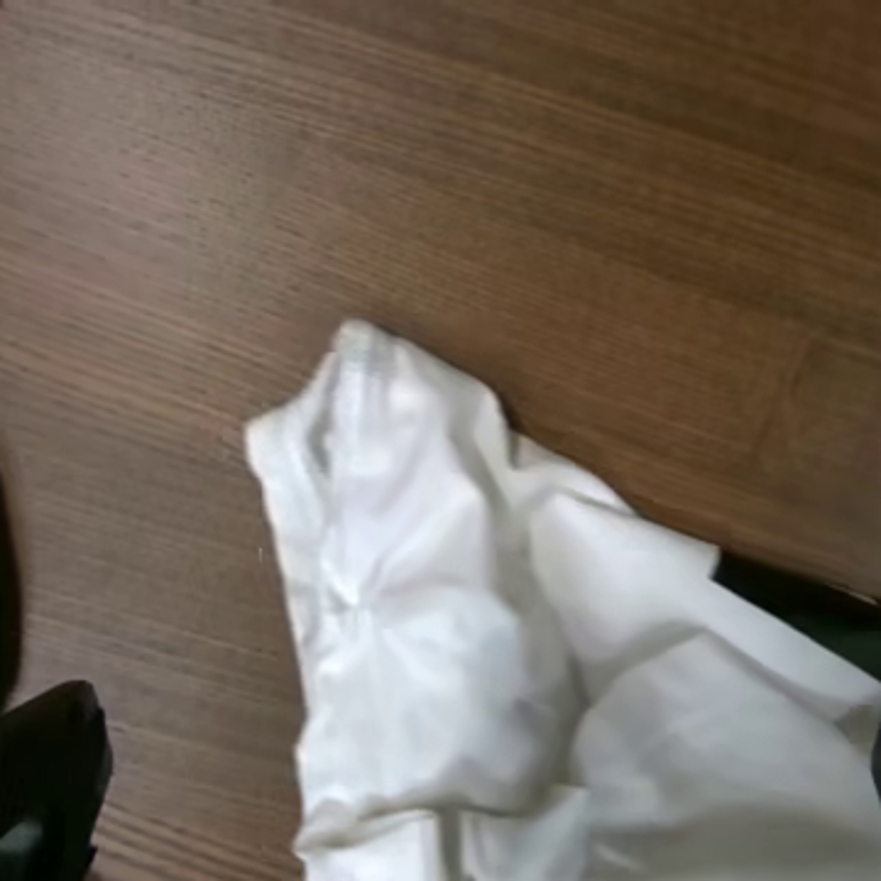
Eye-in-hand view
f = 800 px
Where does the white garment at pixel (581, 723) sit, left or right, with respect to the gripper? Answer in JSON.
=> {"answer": "right"}
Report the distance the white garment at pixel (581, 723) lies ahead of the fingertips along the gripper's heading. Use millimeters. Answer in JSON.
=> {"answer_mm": 117}
